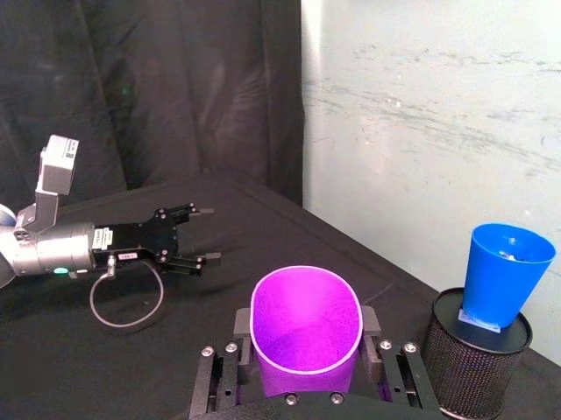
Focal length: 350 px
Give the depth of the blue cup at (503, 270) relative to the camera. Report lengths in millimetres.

Maybe 280 millimetres.

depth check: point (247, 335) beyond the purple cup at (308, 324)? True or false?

False

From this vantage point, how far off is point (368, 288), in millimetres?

Estimated at 507 millimetres.

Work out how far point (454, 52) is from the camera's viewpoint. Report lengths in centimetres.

64.3 centimetres, roughly.

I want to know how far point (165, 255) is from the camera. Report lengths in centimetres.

Close to 41.4 centimetres.

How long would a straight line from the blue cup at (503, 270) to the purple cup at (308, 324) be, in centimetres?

About 19.9 centimetres apart.

